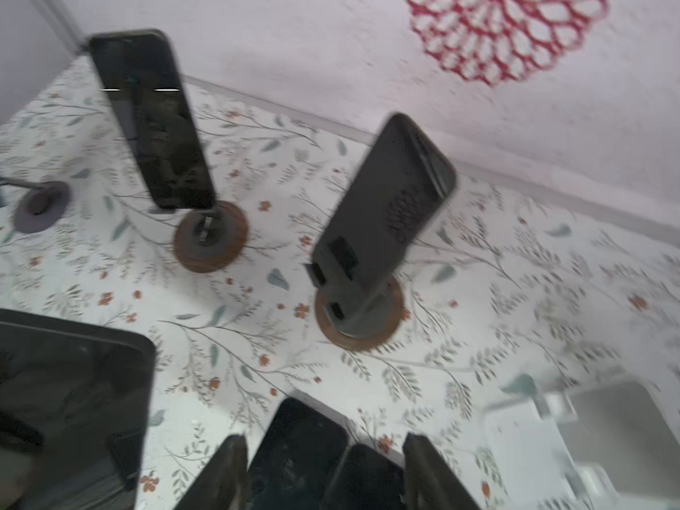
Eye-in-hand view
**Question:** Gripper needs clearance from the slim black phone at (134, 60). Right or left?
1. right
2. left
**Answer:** 1

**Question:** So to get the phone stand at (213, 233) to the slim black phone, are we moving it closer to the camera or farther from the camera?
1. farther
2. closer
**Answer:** 2

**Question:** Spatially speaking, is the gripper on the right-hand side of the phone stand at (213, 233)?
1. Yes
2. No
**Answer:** 1

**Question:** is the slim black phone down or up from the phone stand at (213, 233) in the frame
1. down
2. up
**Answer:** 2

